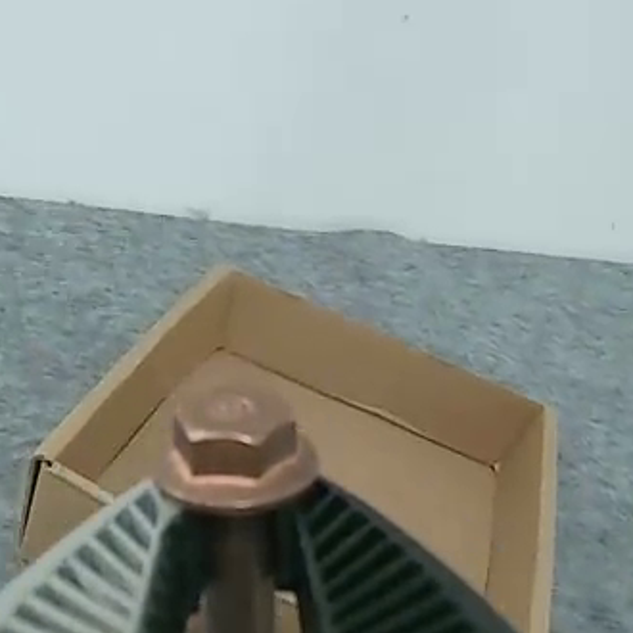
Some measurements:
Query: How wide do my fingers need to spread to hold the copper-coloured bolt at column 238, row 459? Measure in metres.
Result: 0.019 metres
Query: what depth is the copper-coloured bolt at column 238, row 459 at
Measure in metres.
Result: 0.107 metres
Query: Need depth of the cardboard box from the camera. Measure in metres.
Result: 0.384 metres
